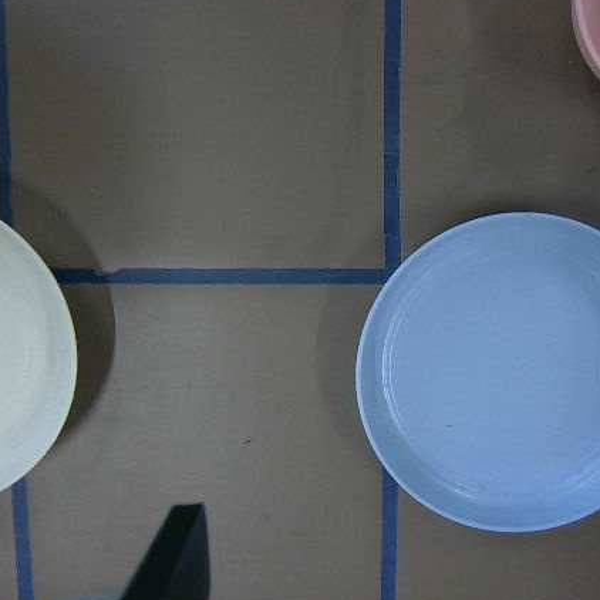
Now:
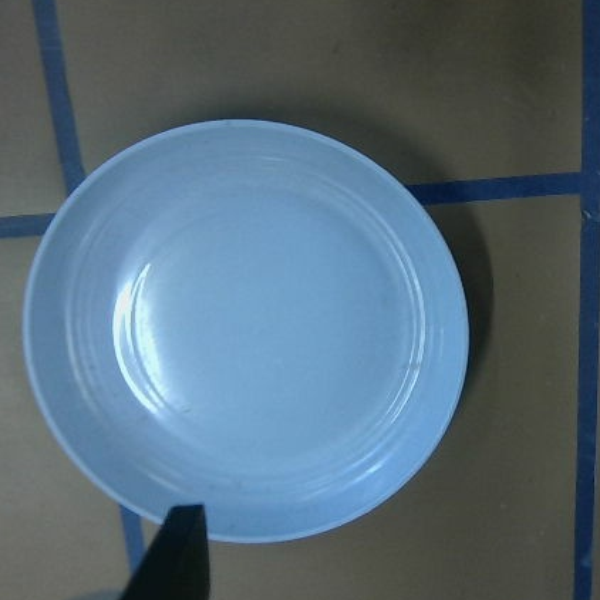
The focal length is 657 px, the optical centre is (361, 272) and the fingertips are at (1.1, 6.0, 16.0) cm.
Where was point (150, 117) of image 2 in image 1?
[454, 206]
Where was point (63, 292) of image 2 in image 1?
[381, 328]
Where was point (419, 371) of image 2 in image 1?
out of view
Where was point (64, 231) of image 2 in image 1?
[395, 282]
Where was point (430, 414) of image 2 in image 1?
out of view
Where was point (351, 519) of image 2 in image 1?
[576, 520]
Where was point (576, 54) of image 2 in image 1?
out of view
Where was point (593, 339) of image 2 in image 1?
out of view
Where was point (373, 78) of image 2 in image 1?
out of view
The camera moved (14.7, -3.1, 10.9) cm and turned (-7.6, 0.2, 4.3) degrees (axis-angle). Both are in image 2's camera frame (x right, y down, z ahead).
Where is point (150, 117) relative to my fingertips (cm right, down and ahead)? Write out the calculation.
Same point in image 1: (454, 206)
Lens distortion: small
Without the rotation = (454, 206) rotated by (7.6, -0.2, -4.3) degrees = (445, 109)
Parallax in x = 445 - 150 = 295 px
Pixels from centre = 445 - 361 = 84 px
Depth = (focal length × move right - pixels from centre × move ahead) / parallax = (657 × 14.7 - 84 × 10.9) / 295 = (9657.9 - 915.6) / 295 = 8742.3 / 295 = 29.6 cm
Right of the camera = (x - centre x) × depth / focal length = (150 - 361) × 29.6 / 657 = -9.5 cm
Down from the camera = (y - centre y) × depth / focal length = (117 - 272) × 29.6 / 657 = -7.0 cm
From the fingertips = (right, down, depth) - fingertips = (-9.5, -7.0, 29.6) - (1.1, 6.0, 16.0) = (-10.6, -13.0, 13.6) cm
Between the fingers? no
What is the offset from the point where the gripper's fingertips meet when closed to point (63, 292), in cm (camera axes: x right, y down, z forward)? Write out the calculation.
Same point in image 1: (381, 328)
Lens distortion: small
Without the rotation = (381, 328) rotated by (7.6, -0.2, -4.3) degrees = (380, 239)
Parallax in x = 380 - 63 = 317 px
Pixels from centre = 380 - 361 = 19 px
Depth = (focal length × move right - pixels from centre × move ahead) / parallax = (657 × 14.7 - 19 × 10.9) / 317 = (9657.9 - 207.1) / 317 = 9450.8 / 317 = 29.8 cm
Right of the camera = (x - centre x) × depth / focal length = (63 - 361) × 29.8 / 657 = -13.5 cm
Down from the camera = (y - centre y) × depth / focal length = (292 - 272) × 29.8 / 657 = 0.9 cm
From the fingertips = (right, down, depth) - fingertips = (-13.5, 0.9, 29.8) - (1.1, 6.0, 16.0) = (-14.6, -5.1, 13.8) cm
Between the fingers? no
